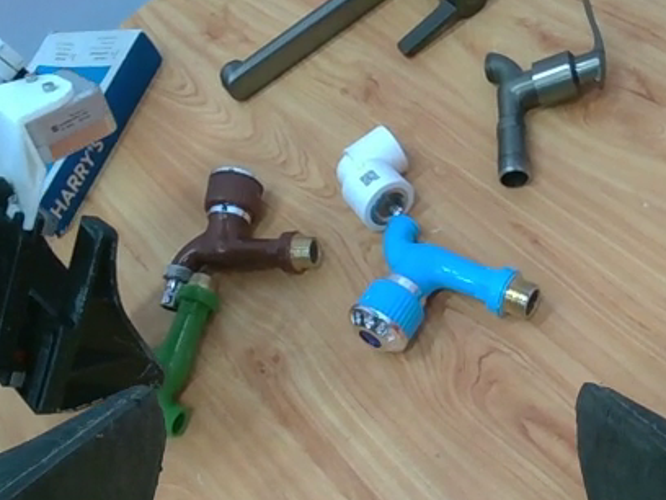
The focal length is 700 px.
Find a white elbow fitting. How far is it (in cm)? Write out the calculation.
Location: (371, 169)
Endpoints: (353, 145), (400, 212)
Apparent size = sqrt((400 - 353)**2 + (212 - 145)**2) = 82 px
True size ~ 5.3 cm
Distance from the camera = focal length * true size / apparent size = 700 * 5.3 / 82 = 45.2 cm
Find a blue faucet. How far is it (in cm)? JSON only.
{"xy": [428, 268], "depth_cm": 40.6}
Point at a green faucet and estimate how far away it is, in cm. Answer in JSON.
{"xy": [198, 301], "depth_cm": 45.6}
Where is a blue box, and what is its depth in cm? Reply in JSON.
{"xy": [111, 56], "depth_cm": 58.8}
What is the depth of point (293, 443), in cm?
40.9
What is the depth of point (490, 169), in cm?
45.5
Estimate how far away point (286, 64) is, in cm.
55.5
